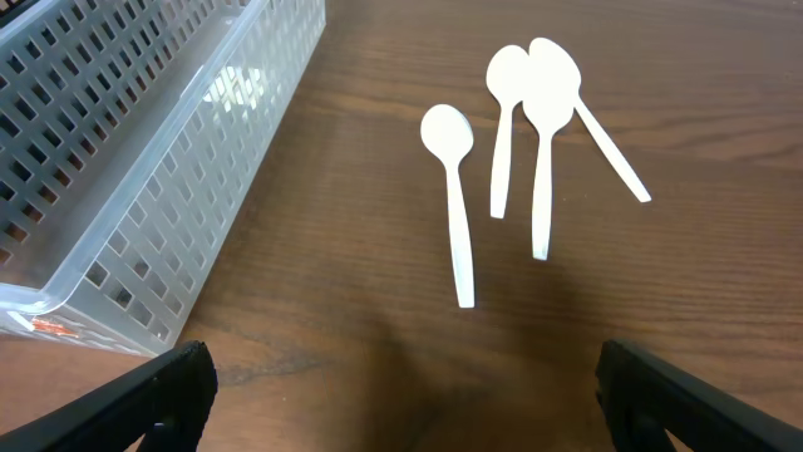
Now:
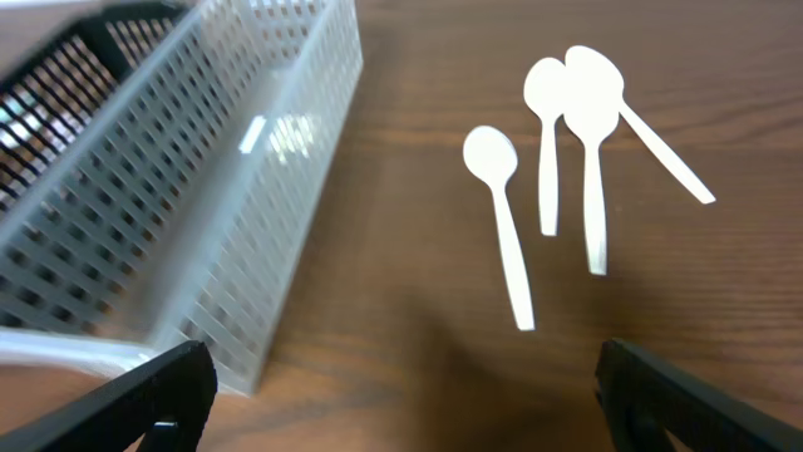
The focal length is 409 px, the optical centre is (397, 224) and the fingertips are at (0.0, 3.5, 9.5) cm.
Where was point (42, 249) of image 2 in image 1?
out of view
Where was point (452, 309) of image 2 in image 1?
[394, 282]
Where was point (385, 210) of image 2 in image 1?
[335, 176]
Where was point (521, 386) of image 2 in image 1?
[455, 361]
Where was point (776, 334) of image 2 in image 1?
[690, 326]
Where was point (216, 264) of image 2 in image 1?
[138, 207]
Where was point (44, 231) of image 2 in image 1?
out of view
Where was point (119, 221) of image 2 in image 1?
[24, 154]
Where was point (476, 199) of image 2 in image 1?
[429, 175]
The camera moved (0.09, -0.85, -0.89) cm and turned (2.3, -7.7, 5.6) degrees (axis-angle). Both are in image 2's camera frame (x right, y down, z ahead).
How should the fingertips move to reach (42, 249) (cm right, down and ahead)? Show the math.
In image 1: out of view, so can't triangulate
Depth by eye ≈ 21.7 cm
Right of the camera ≈ -19.2 cm
Down from the camera ≈ 1.3 cm
Offset = (right, down, depth) - fingertips = (-19.2, 1.3, 21.7) - (0.0, 3.5, 9.5) = (-19.2, -2.2, 12.2) cm
Is that point where the fingertips would close? no
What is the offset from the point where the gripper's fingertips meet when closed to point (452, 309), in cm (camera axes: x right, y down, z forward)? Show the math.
In image 1: (394, 282)
Lens distortion: small
With the camera's turn undone = (394, 282) rotated by (-2.3, 7.7, -5.6) degrees = (456, 297)
Parallax in y = 297 - 309 = -12 px
Pixels from centre = 297 - 224 = 73 px
Depth = (focal length × move down - pixels from centre × move ahead) / parallax = (409 × (-0.85) - 73 × (-0.89)) / (-12) = (-347.65 - (-64.97)) / (-12) = -282.68 / (-12) = 23.6 cm
Right of the camera = (x - centre x) × depth / focal length = (452 - 397) × 23.6 / 409 = 3.2 cm
Down from the camera = (y - centre y) × depth / focal length = (309 - 224) × 23.6 / 409 = 4.9 cm
Offset = (right, down, depth) - fingertips = (3.2, 4.9, 23.6) - (0.0, 3.5, 9.5) = (3.2, 1.4, 14.1) cm
Is that point where the fingertips would close? no
